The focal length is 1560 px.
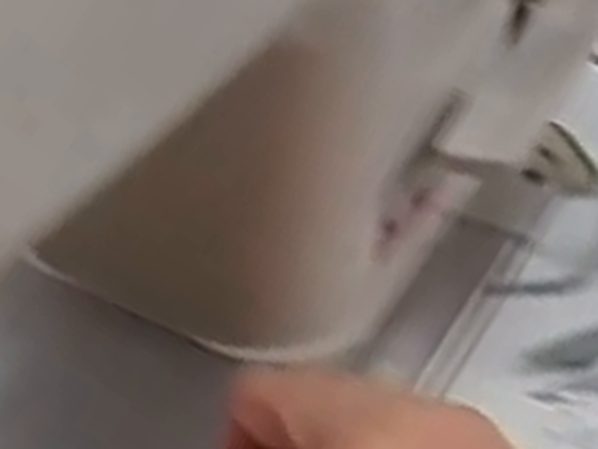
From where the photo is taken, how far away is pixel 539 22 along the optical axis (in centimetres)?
52.6

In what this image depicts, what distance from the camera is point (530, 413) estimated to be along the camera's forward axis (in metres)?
0.48

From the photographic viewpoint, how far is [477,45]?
0.57 metres

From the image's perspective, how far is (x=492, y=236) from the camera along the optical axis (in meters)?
0.54

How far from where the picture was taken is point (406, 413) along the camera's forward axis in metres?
0.41

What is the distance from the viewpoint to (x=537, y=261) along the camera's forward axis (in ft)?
1.75

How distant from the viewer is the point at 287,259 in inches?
21.99

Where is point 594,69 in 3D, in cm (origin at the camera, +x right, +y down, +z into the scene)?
(9.7, -5.2, 53.8)

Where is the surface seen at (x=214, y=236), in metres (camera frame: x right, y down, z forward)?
(-0.029, 0.004, 0.537)

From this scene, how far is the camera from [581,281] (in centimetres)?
52.6

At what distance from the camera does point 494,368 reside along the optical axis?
1.619 feet

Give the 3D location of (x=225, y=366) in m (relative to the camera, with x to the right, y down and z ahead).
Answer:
(-0.023, 0.043, 0.480)
